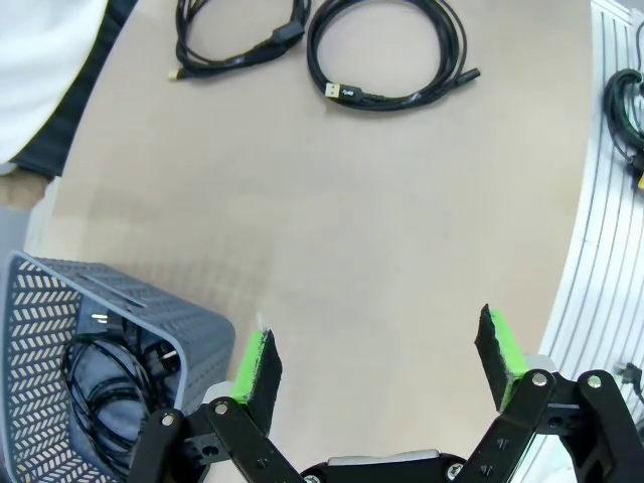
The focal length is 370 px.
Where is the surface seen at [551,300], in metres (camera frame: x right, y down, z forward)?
(0.231, 0.053, 0.320)

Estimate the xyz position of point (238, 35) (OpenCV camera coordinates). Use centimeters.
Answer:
(-9.8, -24.2, 36.1)

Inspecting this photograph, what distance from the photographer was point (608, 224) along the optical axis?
44.3cm

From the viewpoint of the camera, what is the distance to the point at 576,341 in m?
0.447

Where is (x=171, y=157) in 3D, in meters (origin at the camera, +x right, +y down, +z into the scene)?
(-0.166, -0.098, 0.365)

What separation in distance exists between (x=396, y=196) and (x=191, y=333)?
0.719ft

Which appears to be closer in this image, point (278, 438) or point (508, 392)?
point (508, 392)

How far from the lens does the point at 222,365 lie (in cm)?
32.9

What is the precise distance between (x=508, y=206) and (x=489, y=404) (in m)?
0.200

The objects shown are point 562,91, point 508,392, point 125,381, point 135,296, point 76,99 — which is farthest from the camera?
point 76,99

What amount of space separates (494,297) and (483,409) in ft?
0.383

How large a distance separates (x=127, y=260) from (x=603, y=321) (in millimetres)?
665

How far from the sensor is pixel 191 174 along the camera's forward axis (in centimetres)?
36.2

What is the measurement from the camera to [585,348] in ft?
1.460

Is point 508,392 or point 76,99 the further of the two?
point 76,99

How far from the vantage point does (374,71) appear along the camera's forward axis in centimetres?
34.4

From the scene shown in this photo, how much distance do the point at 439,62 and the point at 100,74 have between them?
16.65 inches

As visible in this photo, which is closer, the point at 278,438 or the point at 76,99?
the point at 278,438

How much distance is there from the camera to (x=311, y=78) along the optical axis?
1.151 feet

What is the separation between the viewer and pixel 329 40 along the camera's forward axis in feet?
1.147

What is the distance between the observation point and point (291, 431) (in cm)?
34.4

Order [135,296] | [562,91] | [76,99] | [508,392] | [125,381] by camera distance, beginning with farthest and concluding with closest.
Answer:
[76,99]
[125,381]
[562,91]
[135,296]
[508,392]

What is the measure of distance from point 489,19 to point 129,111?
436 millimetres
